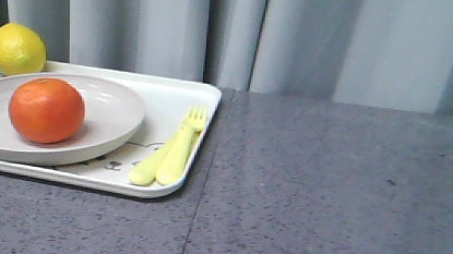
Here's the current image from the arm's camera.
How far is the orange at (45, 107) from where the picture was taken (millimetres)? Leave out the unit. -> 496
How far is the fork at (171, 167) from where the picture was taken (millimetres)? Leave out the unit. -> 488
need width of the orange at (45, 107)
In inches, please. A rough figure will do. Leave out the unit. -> 3
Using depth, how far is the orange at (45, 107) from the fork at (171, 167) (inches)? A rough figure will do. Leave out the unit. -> 5
